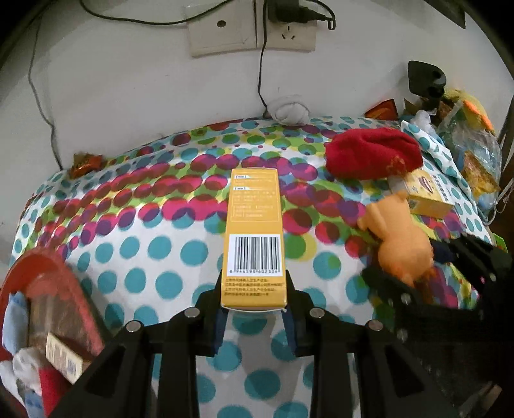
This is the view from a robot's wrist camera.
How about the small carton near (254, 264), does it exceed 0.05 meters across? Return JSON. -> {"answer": false}
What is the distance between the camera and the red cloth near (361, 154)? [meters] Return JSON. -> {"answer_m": 0.160}
